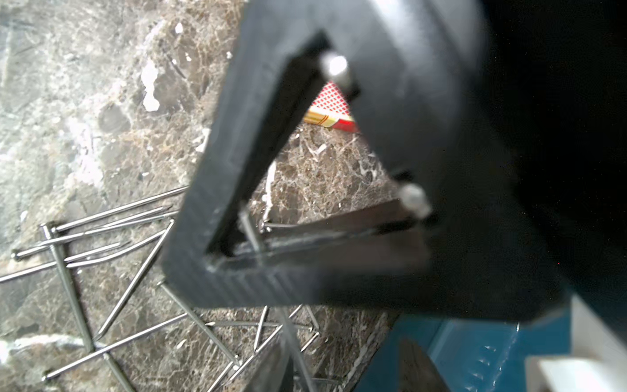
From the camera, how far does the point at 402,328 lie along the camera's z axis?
248 millimetres

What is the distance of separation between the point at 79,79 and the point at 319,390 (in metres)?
0.253

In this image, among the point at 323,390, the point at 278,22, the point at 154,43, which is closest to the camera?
the point at 278,22

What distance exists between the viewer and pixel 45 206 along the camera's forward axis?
18.3 cm

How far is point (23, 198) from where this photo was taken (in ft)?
0.591

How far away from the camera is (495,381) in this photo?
0.972 ft

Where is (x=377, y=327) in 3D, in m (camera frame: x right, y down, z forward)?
(0.057, 0.104, 0.256)

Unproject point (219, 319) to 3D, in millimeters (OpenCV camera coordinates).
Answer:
(-62, 77, 214)

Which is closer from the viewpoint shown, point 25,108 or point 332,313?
point 25,108

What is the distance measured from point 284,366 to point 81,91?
19.4 centimetres

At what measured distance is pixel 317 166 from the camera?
24.0cm

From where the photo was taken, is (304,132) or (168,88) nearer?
(168,88)

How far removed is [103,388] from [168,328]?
1.61 inches

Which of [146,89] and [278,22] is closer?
[278,22]

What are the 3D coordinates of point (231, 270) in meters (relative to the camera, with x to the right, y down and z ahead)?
(-0.017, 0.015, 0.069)

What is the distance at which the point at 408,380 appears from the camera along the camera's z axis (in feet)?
0.261

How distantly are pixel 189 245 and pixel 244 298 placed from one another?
0.055 feet

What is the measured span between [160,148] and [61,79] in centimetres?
6.1

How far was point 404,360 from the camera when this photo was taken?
85 mm

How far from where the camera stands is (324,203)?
0.241m

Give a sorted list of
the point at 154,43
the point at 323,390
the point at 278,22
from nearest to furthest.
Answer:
1. the point at 278,22
2. the point at 154,43
3. the point at 323,390

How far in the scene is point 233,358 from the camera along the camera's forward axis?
0.213 m

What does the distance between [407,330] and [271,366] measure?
19.1 centimetres
